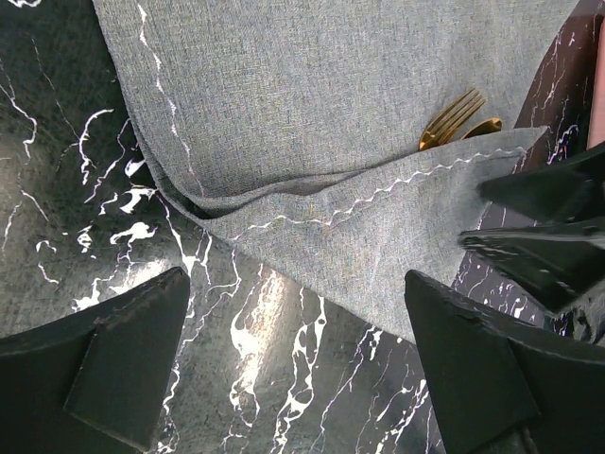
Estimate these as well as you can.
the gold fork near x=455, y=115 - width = 0.8 inches.
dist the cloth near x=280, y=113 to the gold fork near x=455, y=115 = 6.4 inches.
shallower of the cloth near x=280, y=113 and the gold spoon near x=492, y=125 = The cloth.
